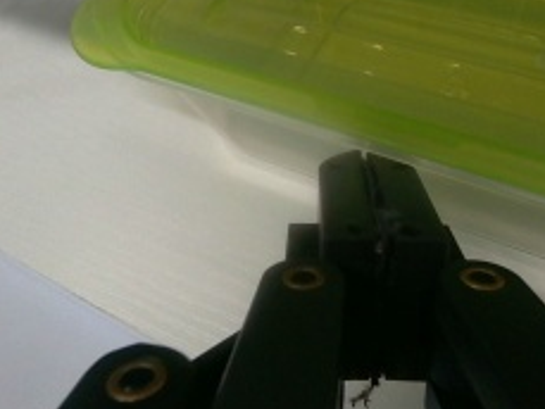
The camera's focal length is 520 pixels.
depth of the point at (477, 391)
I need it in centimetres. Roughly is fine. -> 6 centimetres.
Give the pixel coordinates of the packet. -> I don't see the packet anywhere in the frame.
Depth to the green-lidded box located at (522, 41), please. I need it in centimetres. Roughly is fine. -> 15 centimetres.
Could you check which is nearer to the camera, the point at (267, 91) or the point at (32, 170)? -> The point at (267, 91).
